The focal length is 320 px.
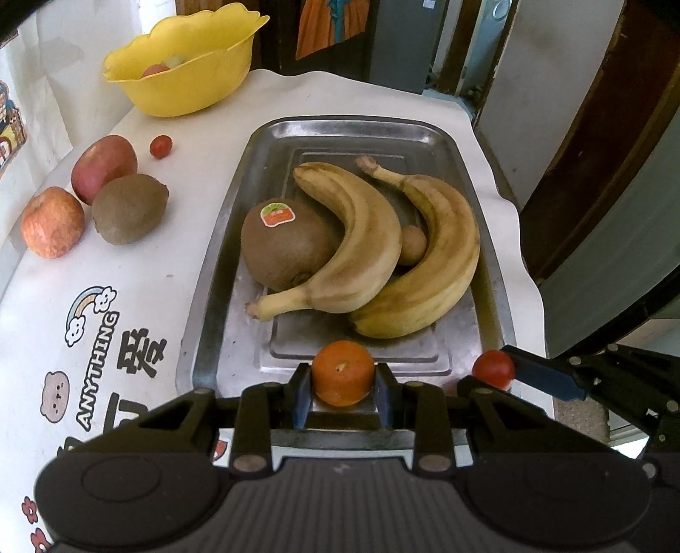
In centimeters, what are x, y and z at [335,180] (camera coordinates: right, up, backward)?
(-0.5, 8.2, -21.5)

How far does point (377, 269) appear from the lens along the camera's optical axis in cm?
16.4

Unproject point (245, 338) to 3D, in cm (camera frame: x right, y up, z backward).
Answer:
(-6.0, -2.6, -18.6)

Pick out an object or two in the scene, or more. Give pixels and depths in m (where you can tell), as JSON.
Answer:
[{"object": "small orange fruit", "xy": [343, 372], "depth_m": 0.132}, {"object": "sticker", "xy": [277, 215], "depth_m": 0.171}, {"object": "metal tray", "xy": [238, 238]}, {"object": "loose cherry tomato", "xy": [160, 146], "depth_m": 0.259}, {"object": "white printed tablecloth", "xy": [140, 306], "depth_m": 0.188}, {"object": "small brown fruit", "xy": [413, 246], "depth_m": 0.199}]

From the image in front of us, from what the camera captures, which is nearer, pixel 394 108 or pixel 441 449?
pixel 441 449

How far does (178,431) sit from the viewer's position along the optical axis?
6.6cm

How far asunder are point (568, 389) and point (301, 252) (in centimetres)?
15.9

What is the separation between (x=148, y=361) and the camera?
0.556 feet

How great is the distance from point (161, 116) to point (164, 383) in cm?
32.6

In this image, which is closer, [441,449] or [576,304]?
[441,449]

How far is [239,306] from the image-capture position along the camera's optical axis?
0.196 m

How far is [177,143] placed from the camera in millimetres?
285

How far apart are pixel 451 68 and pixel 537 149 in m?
1.363

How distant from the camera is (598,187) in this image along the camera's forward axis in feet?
1.809

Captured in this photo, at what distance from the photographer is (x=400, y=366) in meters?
0.183

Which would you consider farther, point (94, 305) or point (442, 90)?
point (442, 90)

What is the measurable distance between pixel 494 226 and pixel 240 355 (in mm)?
227

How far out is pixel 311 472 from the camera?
0.057 m
